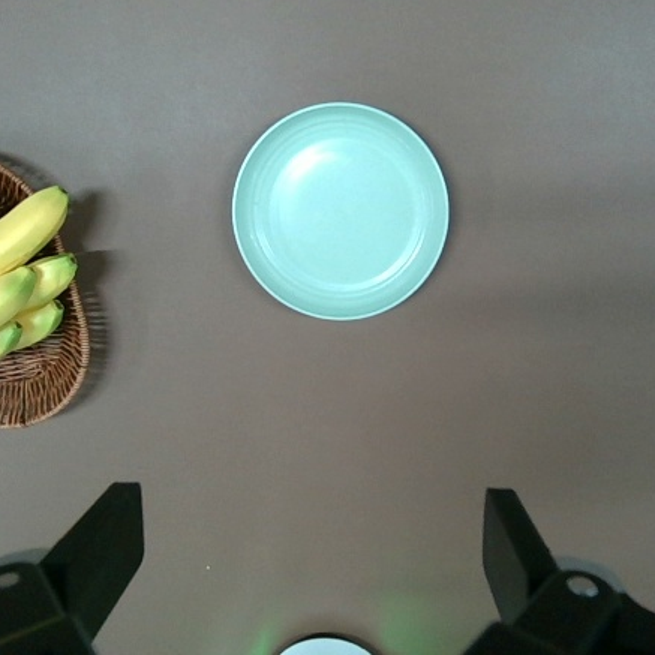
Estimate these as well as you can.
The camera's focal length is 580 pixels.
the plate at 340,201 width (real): 20 cm
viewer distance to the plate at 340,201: 55 cm
